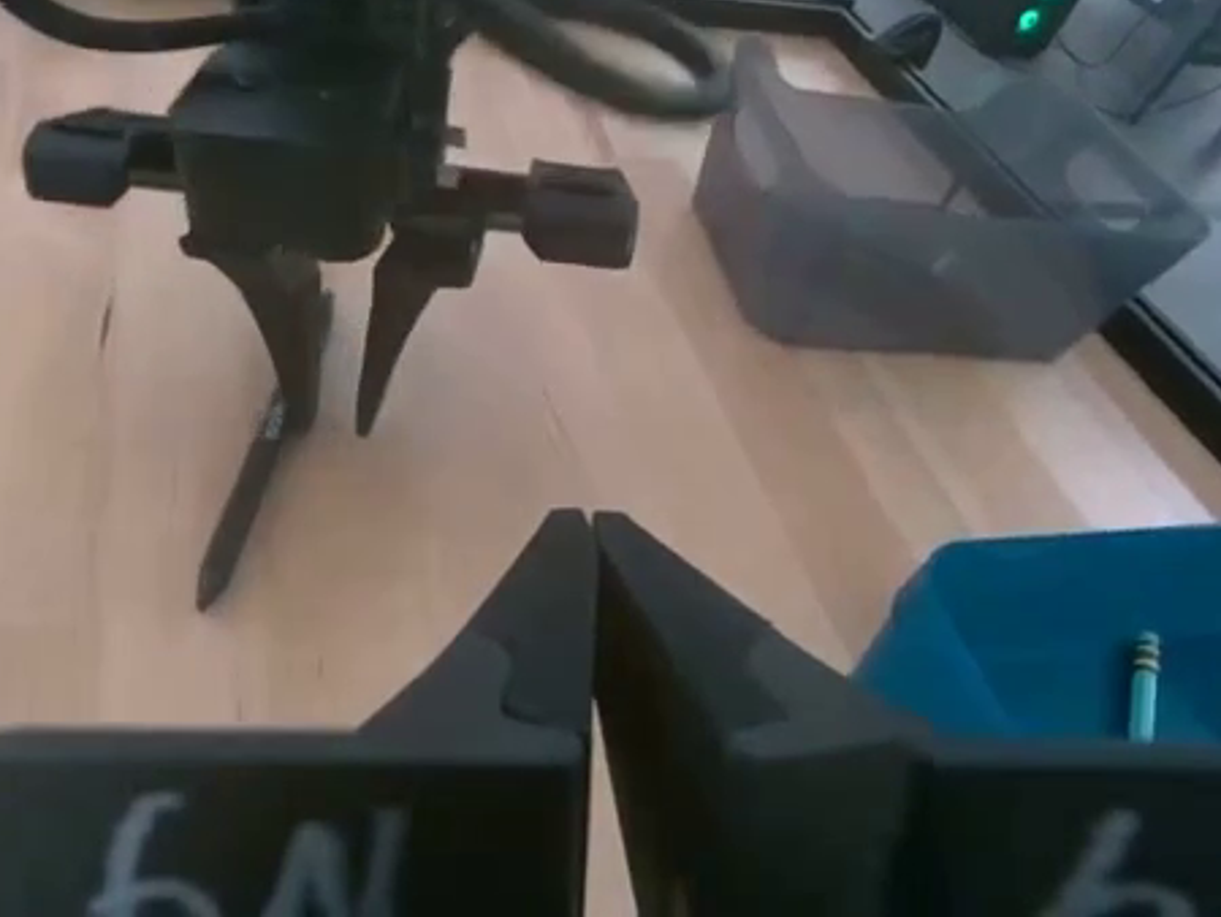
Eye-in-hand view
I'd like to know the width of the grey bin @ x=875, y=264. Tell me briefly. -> 21.6 cm, roughly.
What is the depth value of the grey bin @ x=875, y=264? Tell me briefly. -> The grey bin @ x=875, y=264 sits about 36.9 cm away.
